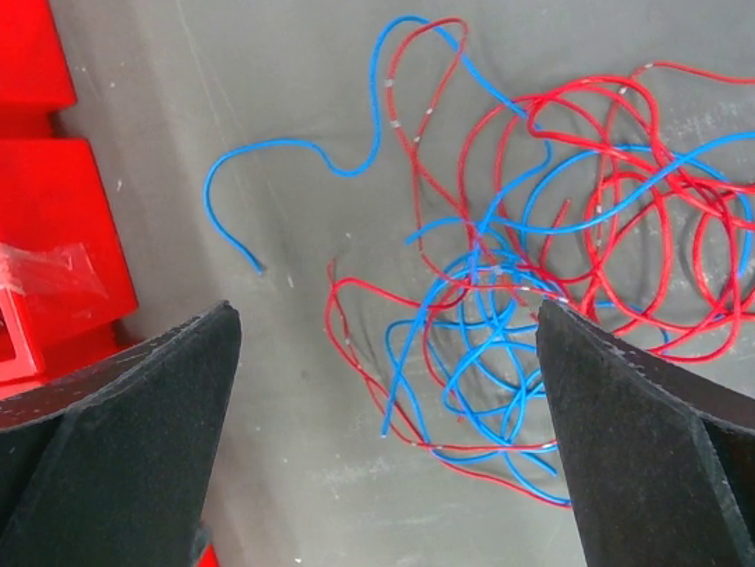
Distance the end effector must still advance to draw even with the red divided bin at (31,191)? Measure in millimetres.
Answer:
105 millimetres.
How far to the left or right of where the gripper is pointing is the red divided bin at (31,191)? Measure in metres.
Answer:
Left by 0.175 metres.
